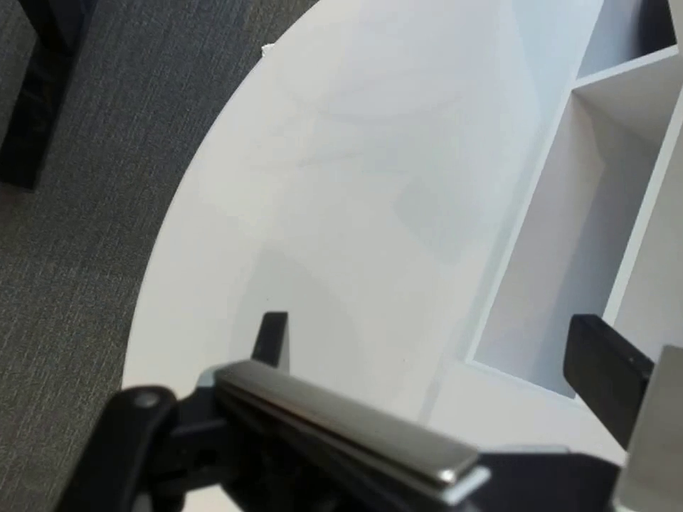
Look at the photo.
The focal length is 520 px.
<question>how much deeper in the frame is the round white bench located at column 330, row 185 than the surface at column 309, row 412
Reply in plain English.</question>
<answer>The depth of the round white bench located at column 330, row 185 exceeds that of the surface at column 309, row 412 by 32.3 cm.</answer>
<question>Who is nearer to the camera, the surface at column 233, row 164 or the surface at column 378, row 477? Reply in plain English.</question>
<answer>Comparing how far the surface at column 233, row 164 and the surface at column 378, row 477 are from the camera, the nearer is the surface at column 378, row 477.</answer>
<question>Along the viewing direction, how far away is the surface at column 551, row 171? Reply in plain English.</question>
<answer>The range from the camera to the surface at column 551, row 171 is 43.9 cm.</answer>
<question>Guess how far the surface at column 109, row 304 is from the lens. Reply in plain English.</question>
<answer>The camera sees the surface at column 109, row 304 at a depth of 104.8 cm.</answer>
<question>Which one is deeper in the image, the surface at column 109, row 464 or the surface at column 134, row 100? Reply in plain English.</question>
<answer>From the camera's viewpoint, the farther of the surface at column 134, row 100 and the surface at column 109, row 464 is the surface at column 134, row 100.</answer>
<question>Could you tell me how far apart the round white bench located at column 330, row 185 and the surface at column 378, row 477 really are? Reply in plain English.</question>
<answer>A straight line from the round white bench located at column 330, row 185 to the surface at column 378, row 477 would be 34.9 cm long.</answer>
